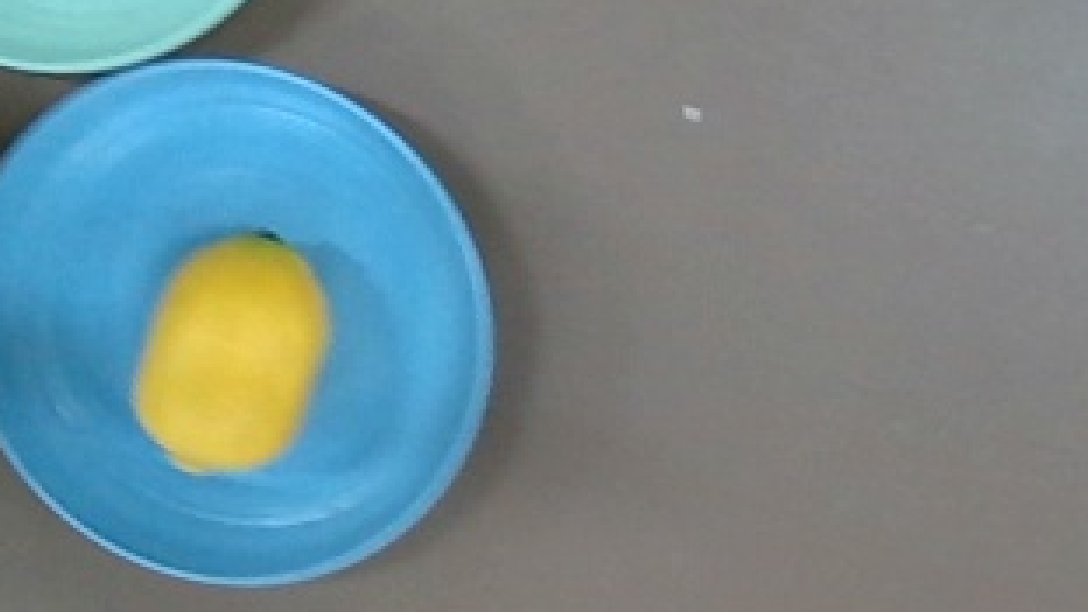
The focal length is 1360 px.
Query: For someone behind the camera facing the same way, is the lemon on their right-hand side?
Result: no
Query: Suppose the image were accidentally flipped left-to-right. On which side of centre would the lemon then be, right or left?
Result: right
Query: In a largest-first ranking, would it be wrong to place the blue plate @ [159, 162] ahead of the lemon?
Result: no
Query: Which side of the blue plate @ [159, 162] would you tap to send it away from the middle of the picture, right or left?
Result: right
